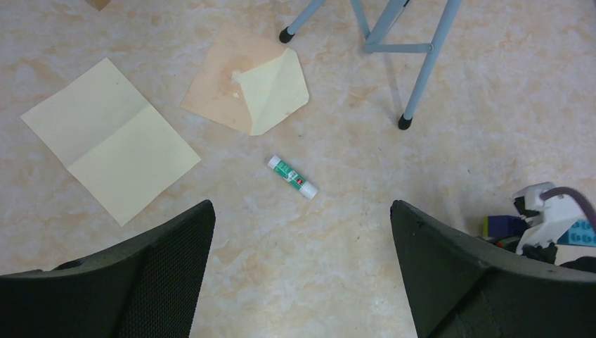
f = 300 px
how long the letter at (109,137) in real life
Use cm.

20.7

With the gripper opened to 6 cm, will the letter at (109,137) fit between the fingers?

no

Measure how far the envelope at (225,85) and the letter at (109,137) are from each other. Use cm.

18.1

